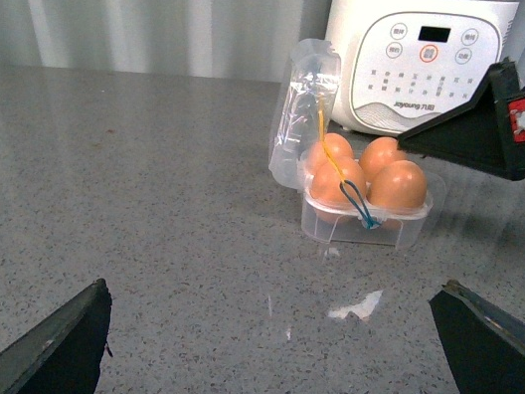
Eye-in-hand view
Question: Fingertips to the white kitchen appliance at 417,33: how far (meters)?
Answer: Something like 0.440 meters.

